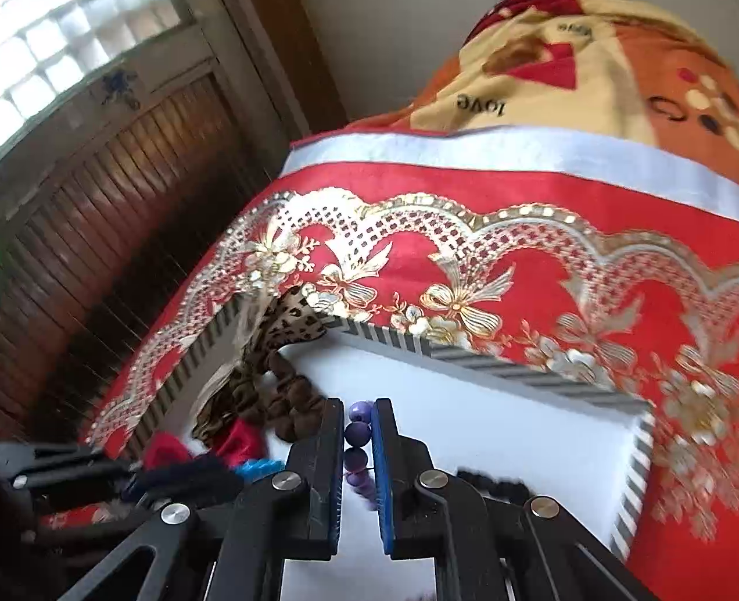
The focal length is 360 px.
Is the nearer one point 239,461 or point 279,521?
point 279,521

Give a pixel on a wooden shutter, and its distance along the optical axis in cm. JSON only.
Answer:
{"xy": [114, 233], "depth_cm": 40.8}

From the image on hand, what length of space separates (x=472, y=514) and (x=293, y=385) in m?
0.187

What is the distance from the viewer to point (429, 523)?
0.219ft

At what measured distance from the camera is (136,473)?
12.9 cm

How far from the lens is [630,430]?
0.545 ft

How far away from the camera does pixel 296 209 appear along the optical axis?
0.384 metres

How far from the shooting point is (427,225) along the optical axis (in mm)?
304

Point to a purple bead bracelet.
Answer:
(359, 451)

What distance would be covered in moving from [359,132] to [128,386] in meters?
0.385

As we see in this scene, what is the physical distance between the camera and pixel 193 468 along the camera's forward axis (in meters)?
0.146

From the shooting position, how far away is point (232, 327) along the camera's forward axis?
301 millimetres

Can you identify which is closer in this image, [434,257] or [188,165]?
[434,257]

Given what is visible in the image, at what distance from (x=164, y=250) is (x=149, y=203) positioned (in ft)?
0.263

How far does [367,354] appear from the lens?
0.863 feet

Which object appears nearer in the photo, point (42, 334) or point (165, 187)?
point (42, 334)

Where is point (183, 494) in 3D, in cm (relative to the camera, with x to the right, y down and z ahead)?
(-8.2, 8.5, 12.6)

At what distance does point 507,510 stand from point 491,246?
0.762 ft

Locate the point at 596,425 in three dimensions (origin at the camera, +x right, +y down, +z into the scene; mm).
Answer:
(143, 75, 181)
